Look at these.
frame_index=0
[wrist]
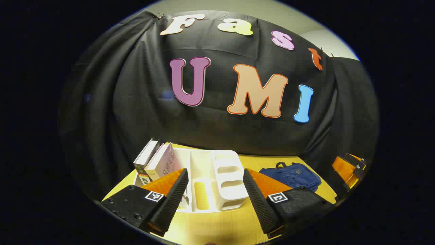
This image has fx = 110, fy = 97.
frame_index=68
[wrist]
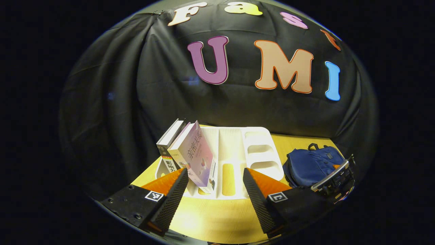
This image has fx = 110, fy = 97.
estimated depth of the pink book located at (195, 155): 267 millimeters.
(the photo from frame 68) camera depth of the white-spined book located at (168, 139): 227 millimeters.
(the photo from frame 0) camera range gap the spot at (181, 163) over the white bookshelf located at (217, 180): 123 millimeters.
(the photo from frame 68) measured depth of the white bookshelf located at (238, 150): 425 millimeters.
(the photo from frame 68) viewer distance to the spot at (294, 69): 350 millimeters.
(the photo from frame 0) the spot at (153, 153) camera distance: 259 millimeters.
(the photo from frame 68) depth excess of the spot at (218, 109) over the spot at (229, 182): 291 millimeters.
